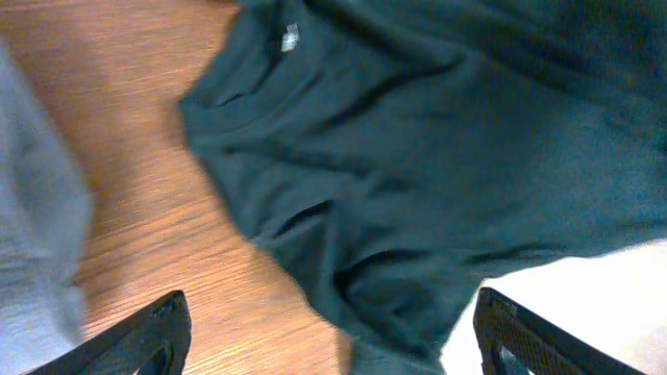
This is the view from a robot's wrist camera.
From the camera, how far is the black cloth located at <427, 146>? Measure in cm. roughly 24.0 centimetres
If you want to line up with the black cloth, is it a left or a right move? right
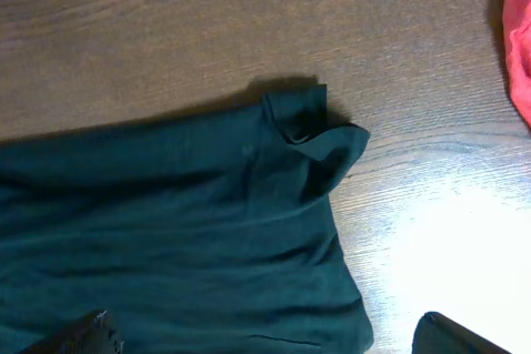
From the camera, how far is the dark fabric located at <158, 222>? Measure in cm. roughly 32.6 centimetres
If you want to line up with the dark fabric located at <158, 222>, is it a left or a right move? left
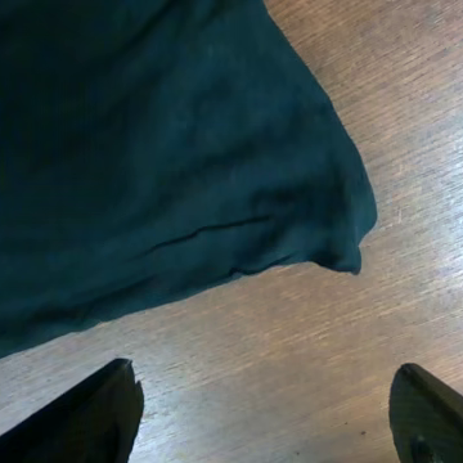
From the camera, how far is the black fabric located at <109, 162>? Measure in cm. roughly 20.0 centimetres
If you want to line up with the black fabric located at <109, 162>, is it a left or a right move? left
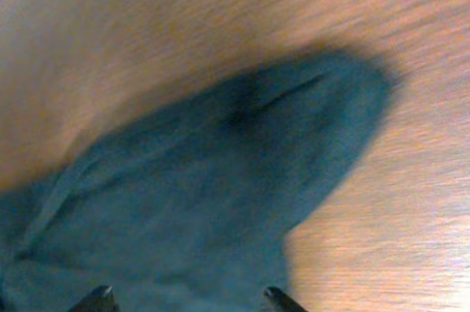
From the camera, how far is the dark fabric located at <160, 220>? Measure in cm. roughly 19.9 centimetres
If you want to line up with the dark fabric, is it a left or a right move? left
